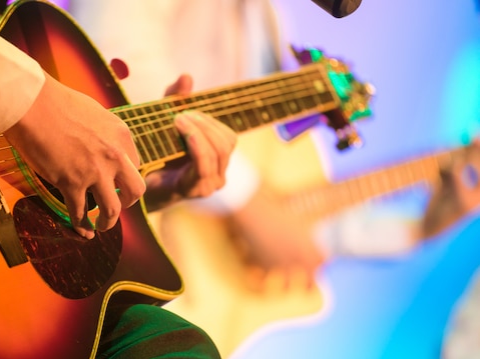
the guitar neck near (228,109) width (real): 43mm
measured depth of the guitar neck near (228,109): 1045mm
